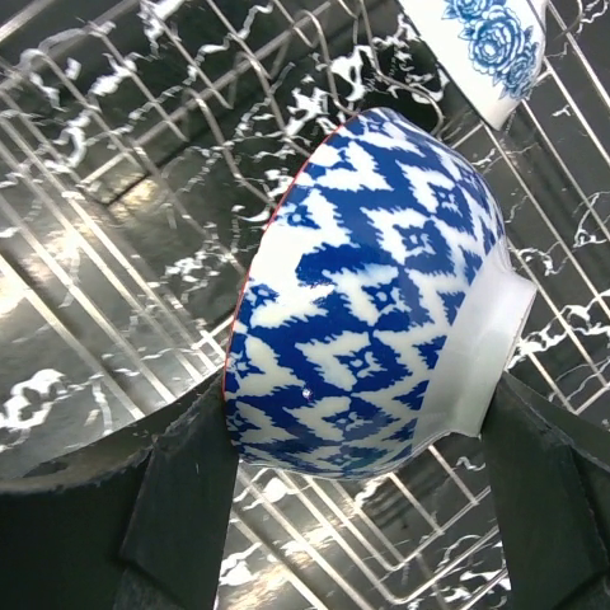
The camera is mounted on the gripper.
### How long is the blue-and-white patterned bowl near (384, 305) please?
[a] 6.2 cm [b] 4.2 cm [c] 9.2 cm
c

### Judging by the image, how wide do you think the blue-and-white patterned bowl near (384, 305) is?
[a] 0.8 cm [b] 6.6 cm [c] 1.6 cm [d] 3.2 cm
b

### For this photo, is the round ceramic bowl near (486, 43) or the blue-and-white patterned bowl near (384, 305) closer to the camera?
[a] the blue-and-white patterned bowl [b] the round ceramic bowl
a

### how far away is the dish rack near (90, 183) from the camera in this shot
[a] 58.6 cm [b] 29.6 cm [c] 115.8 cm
b

